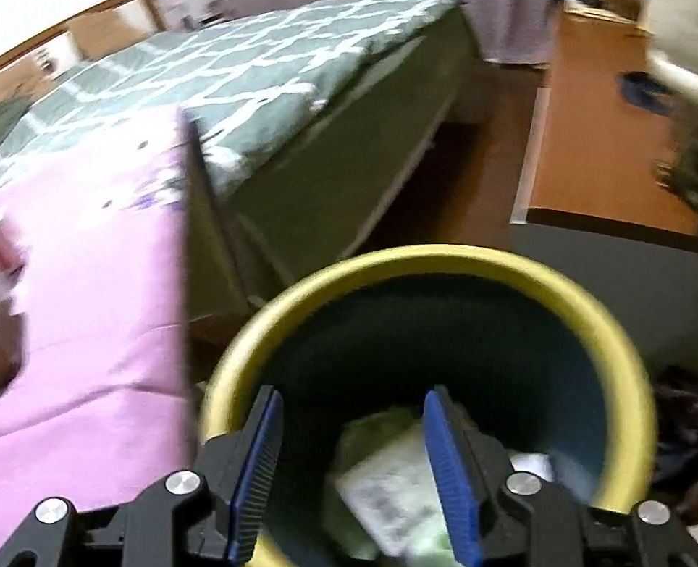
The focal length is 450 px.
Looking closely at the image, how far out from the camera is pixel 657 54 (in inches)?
9.82

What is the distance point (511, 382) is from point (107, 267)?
0.963 feet

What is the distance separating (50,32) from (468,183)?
2.498 meters

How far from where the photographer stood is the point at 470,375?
314 millimetres

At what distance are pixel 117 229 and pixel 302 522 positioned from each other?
0.254m

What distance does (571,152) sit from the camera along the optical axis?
58.3 centimetres

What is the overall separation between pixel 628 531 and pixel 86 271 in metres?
0.327

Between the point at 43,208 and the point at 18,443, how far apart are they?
0.964 feet

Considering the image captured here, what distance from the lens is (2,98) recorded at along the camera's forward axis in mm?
1645

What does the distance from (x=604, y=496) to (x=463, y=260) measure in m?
0.169

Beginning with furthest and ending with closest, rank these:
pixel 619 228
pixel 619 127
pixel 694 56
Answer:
pixel 619 127
pixel 619 228
pixel 694 56

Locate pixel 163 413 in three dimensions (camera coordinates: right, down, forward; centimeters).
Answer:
(-8.8, 6.1, 19.2)

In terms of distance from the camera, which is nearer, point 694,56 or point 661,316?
point 694,56

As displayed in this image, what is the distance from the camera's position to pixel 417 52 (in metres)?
1.295

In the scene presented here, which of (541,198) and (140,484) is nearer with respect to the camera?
(140,484)

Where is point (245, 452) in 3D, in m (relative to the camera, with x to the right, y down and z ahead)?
(-0.022, 0.036, 0.088)

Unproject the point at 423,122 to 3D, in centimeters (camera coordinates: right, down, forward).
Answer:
(23.8, -52.0, 135.7)

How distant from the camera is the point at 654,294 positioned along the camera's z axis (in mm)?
480

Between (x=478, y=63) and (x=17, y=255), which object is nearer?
(x=17, y=255)

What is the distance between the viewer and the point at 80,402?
19.2cm

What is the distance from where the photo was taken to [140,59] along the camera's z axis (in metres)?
2.028

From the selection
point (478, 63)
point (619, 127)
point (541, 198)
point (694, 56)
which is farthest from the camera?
point (478, 63)

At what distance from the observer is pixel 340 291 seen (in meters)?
0.295
